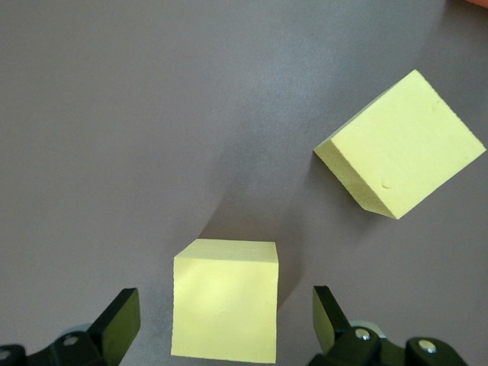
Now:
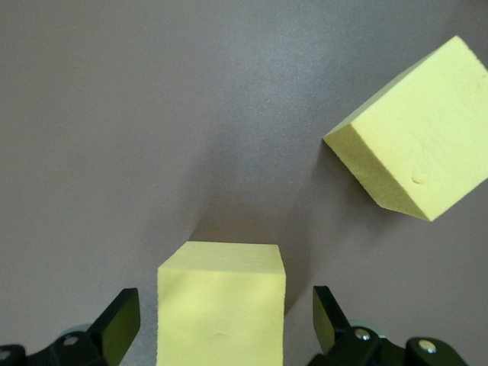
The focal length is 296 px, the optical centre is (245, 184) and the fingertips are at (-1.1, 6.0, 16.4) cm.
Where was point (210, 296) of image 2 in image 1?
[216, 280]
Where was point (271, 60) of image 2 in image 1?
[269, 84]
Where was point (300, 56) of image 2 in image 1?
[293, 80]
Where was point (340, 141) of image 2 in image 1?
[326, 153]
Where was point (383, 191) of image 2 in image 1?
[363, 195]
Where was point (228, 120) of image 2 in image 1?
[232, 134]
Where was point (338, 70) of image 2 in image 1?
[327, 92]
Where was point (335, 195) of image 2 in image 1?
[324, 199]
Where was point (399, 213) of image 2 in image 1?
[377, 214]
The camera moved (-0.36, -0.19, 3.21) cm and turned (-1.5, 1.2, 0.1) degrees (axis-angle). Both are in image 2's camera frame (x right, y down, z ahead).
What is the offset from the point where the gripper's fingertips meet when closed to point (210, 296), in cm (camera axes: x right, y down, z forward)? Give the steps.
Match in image 1: (216, 280)
Lens distortion: small
With the camera's turn undone = (216, 280) rotated by (1.5, -1.2, -0.1) degrees = (210, 272)
Disparity in y = 272 - 296 = -24 px
Pixels from centre = 272 - 184 = 88 px
Depth = (focal length · move down - pixels from centre · move ahead) / disparity = (296 · (-0.19) - 88 · 3.21) / (-24) = (-56.24 - 282.48) / (-24) = -338.72 / (-24) = 14.1 cm
Right of the camera = (x - centre x) · depth / focal length = (210 - 245) · 14.1 / 296 = -1.7 cm
Down from the camera = (y - centre y) · depth / focal length = (296 - 184) · 14.1 / 296 = 5.3 cm
Offset = (right, down, depth) - fingertips = (-1.7, 5.3, 14.1) - (-1.1, 6.0, 16.4) = (-0.6, -0.7, -2.3) cm
Between the fingers? yes
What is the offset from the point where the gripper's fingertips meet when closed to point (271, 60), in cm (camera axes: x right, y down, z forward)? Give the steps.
Match in image 1: (269, 84)
Lens distortion: small
With the camera's turn undone = (269, 84) rotated by (1.5, -1.2, -0.1) degrees = (263, 75)
Disparity in y = 75 - 60 = 15 px
Pixels from centre = 75 - 184 = -109 px
Depth = (focal length · move down - pixels from centre · move ahead) / disparity = (296 · (-0.19) - (-109) · 3.21) / 15 = (-56.24 - (-349.89)) / 15 = 293.65 / 15 = 19.6 cm
Right of the camera = (x - centre x) · depth / focal length = (271 - 245) · 19.6 / 296 = 1.7 cm
Down from the camera = (y - centre y) · depth / focal length = (60 - 184) · 19.6 / 296 = -8.2 cm
Offset = (right, down, depth) - fingertips = (1.7, -8.2, 19.6) - (-1.1, 6.0, 16.4) = (2.8, -14.2, 3.2) cm
Between the fingers? no
